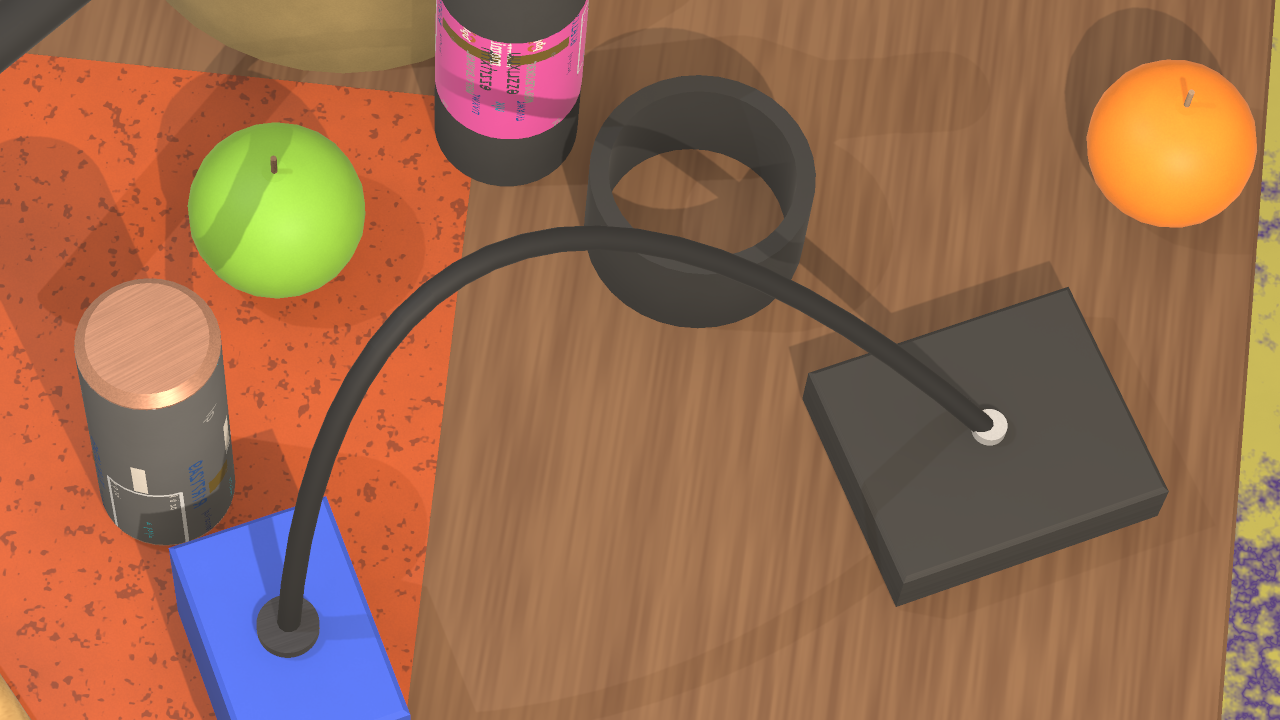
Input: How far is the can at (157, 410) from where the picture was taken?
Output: About 4.3 ft.
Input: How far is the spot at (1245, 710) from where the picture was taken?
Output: About 7.7 ft.
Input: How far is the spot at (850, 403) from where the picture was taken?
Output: About 4.7 ft.
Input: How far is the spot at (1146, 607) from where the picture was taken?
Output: About 4.7 ft.
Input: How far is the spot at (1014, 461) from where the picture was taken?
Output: About 4.7 ft.
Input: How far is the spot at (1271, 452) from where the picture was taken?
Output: About 8.0 ft.
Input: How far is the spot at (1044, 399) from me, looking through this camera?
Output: About 4.7 ft from the camera.
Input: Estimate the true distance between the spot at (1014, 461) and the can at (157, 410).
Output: 1.1 ft
